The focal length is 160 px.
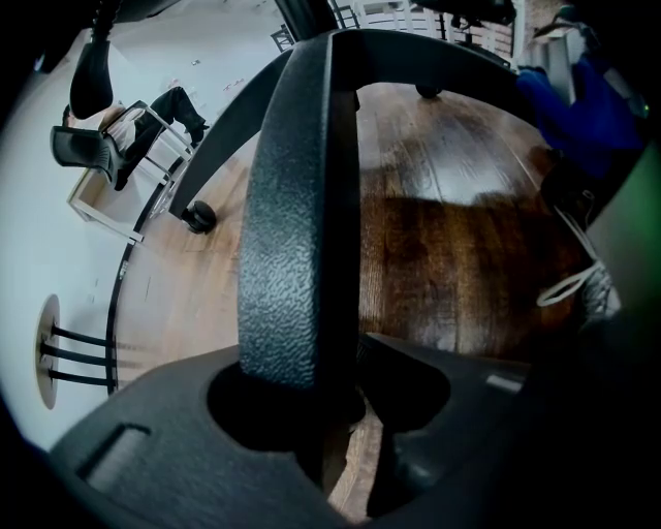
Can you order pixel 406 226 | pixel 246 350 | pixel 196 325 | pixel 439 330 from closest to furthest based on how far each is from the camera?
pixel 246 350 → pixel 439 330 → pixel 406 226 → pixel 196 325

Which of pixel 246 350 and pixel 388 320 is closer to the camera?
pixel 246 350

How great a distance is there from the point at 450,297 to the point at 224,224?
344mm

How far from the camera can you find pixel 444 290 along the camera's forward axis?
118 mm

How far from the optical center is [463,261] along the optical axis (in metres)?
0.119

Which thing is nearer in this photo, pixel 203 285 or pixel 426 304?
pixel 426 304

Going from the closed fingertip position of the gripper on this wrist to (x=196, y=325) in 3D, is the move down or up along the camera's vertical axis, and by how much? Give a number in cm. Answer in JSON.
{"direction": "down", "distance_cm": 5.4}

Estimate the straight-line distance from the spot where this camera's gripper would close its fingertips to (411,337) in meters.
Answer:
0.062

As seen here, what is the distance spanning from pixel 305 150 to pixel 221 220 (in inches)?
11.63

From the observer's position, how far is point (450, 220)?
0.134m

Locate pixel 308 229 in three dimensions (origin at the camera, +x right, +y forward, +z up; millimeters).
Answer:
(-6, 47, 9)

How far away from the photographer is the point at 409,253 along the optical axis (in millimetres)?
137

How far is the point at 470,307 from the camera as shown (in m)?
0.105

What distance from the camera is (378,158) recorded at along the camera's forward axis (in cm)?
19.0

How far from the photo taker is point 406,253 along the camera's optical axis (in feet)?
0.453

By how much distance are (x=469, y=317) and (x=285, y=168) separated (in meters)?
0.167

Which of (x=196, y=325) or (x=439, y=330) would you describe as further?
(x=196, y=325)

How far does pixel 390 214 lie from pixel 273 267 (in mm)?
147

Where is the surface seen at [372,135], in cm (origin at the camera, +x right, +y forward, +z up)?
(7.2, 21.3, 20.7)

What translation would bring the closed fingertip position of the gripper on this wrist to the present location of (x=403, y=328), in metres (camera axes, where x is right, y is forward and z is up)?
(0.055, 0.008, -0.004)

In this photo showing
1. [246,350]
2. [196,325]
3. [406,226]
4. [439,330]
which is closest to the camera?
[246,350]

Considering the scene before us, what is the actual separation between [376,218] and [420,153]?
12.9 cm

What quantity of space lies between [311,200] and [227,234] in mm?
255

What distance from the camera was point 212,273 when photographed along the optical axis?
0.710ft

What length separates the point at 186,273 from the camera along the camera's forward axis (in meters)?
0.251

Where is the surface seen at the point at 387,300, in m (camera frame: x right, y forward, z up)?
(0.052, 0.131, -0.035)

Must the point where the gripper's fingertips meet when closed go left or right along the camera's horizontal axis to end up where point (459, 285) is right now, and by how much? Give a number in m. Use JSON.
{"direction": "right", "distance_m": 0.108}
